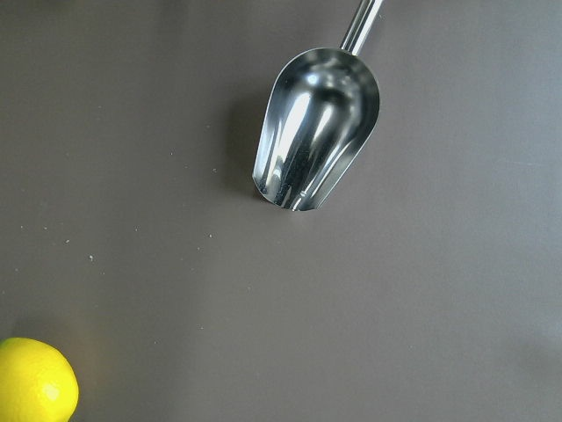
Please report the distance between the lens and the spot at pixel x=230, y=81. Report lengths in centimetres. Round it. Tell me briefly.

In this image, the depth of the spot at pixel x=230, y=81 is roughly 39 centimetres.

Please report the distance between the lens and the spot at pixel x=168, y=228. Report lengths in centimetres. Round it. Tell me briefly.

In this image, the depth of the spot at pixel x=168, y=228 is roughly 39 centimetres.

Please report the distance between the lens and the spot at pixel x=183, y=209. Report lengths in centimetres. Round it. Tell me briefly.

In this image, the depth of the spot at pixel x=183, y=209 is roughly 39 centimetres.

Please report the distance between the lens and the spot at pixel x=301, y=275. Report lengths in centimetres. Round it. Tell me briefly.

In this image, the depth of the spot at pixel x=301, y=275 is roughly 39 centimetres.

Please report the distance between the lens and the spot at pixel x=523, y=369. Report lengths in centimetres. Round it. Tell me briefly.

In this image, the depth of the spot at pixel x=523, y=369 is roughly 39 centimetres.

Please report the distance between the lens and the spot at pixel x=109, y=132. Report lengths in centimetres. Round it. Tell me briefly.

In this image, the depth of the spot at pixel x=109, y=132 is roughly 39 centimetres.

